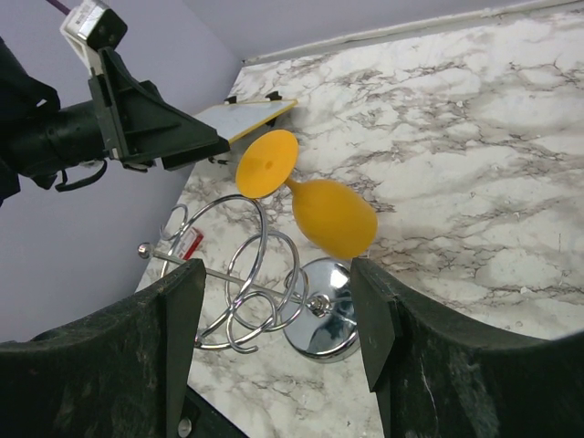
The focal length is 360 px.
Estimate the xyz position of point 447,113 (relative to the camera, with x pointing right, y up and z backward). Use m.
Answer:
(0.227, 0.158, -0.527)

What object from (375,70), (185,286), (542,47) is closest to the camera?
(185,286)

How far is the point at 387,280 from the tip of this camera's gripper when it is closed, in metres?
0.051

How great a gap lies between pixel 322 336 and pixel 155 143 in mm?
322

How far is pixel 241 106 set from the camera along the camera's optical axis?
2.597ft

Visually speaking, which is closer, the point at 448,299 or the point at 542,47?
the point at 448,299

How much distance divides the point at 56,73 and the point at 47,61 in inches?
0.88

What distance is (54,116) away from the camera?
0.332 meters

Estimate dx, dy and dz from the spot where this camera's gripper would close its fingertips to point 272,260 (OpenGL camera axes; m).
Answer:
(-0.030, -0.050, -0.466)

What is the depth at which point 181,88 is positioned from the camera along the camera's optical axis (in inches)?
34.18

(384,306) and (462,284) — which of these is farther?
(462,284)

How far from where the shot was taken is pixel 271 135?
35.7cm

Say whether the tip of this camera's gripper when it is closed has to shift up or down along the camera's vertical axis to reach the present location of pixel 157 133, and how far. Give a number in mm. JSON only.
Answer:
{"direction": "up", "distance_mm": 97}

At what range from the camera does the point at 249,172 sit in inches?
13.97

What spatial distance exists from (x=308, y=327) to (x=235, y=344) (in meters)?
0.205

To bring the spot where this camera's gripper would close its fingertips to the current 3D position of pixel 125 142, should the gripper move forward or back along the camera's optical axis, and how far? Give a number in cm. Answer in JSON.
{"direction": "forward", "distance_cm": 15.8}

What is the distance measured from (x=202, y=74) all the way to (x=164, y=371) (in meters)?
0.924

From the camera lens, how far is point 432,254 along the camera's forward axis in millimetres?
461

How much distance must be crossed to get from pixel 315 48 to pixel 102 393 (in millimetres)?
833

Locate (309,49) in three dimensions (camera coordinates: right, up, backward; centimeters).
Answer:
(3.6, 38.1, -79.8)

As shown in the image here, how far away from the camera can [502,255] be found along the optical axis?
41.3 cm

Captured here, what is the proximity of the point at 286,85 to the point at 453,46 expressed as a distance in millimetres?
352

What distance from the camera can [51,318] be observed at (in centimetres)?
73.9

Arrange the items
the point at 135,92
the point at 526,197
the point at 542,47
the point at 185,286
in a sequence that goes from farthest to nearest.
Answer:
the point at 542,47 → the point at 526,197 → the point at 135,92 → the point at 185,286

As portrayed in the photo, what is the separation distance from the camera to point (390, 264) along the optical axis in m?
0.490

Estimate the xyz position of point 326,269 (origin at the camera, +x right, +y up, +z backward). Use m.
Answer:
(0.047, -0.071, -0.521)

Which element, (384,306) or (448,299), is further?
(448,299)
